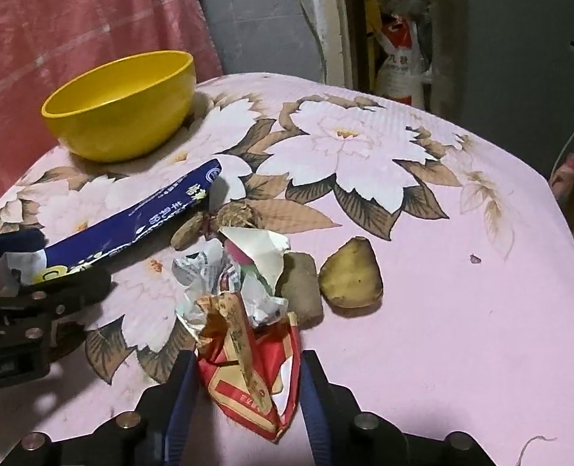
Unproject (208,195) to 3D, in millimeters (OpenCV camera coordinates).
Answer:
(-47, -23, 191)

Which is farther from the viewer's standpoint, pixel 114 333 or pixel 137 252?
pixel 137 252

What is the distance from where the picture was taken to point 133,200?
202 millimetres

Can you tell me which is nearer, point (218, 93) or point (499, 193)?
point (499, 193)

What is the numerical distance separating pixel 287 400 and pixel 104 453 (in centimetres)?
6.6

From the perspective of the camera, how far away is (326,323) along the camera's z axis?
0.132 meters

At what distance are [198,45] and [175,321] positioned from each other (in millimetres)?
500

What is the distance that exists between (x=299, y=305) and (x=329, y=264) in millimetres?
27

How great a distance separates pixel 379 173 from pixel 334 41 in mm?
483

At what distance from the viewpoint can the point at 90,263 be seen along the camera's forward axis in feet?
0.487

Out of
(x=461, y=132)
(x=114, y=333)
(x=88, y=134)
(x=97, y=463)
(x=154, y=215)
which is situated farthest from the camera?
(x=461, y=132)

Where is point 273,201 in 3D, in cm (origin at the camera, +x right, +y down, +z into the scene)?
(-0.7, -1.8, 18.6)

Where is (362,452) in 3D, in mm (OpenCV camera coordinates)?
(20, 52, 65)

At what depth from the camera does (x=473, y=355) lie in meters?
0.111

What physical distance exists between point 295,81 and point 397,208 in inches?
7.03

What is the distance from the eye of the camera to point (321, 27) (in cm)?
51.8

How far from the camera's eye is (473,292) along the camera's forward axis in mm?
131

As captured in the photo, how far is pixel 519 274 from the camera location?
0.134 meters

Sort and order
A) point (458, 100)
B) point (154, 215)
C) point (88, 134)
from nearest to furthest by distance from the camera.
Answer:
point (154, 215) → point (88, 134) → point (458, 100)

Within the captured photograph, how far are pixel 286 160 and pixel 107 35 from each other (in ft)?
1.009

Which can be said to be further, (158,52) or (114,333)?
(158,52)

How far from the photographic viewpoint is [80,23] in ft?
0.855

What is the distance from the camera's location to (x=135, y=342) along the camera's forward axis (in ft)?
0.410
